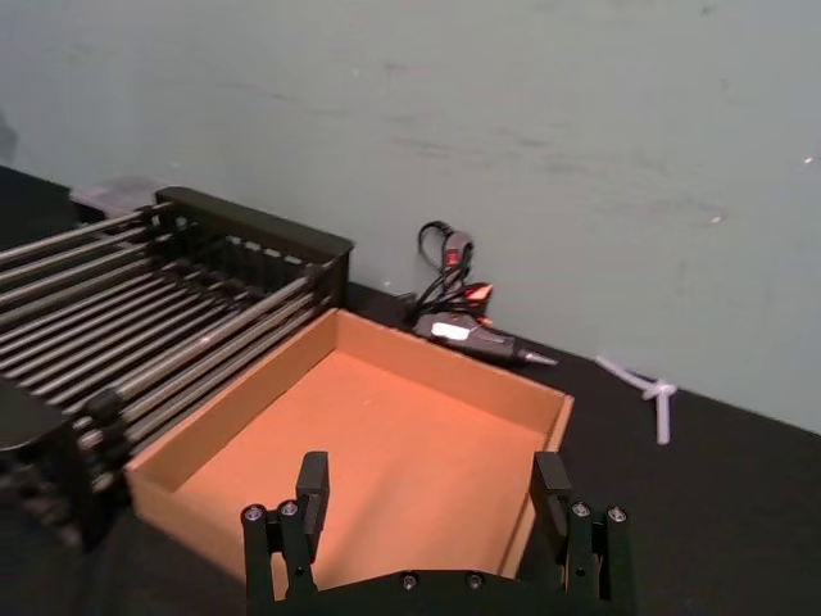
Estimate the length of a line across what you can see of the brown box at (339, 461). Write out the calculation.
Actual size: about 20.2 cm
Edge pixels: (199, 410), (529, 532)
Size in the image = sqrt((529 - 199)^2 + (532 - 410)^2) = 352 px
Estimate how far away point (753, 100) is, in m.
0.335
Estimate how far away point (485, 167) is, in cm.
43.3
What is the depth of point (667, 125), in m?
0.362
